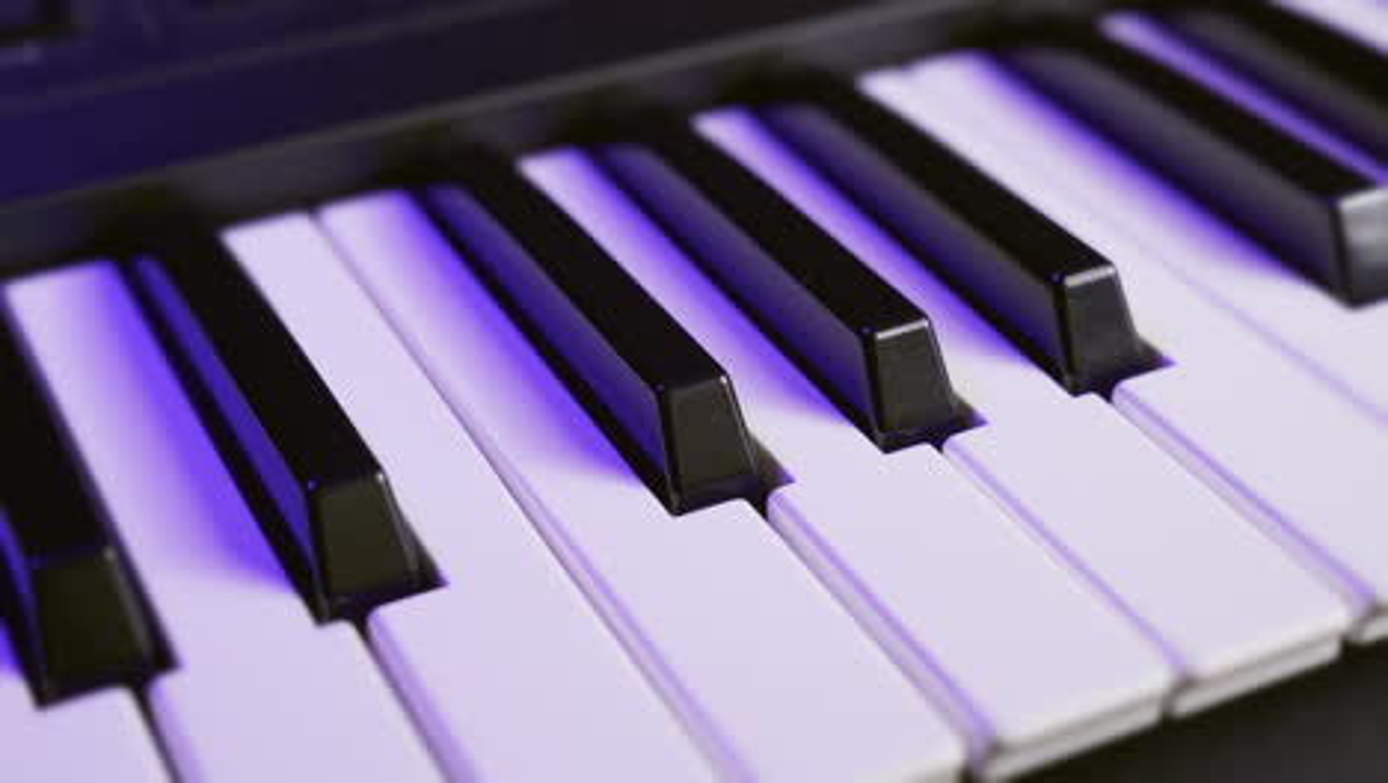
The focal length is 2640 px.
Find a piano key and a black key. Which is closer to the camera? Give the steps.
Piano key: pixel (1089, 473), depth: about 29.8 cm
Black key: pixel (968, 232), depth: about 33.7 cm
Depths: 29.8 < 33.7
Closer to the camera: piano key
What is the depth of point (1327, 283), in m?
0.336
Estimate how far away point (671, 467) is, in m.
0.301
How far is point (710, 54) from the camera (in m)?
0.376
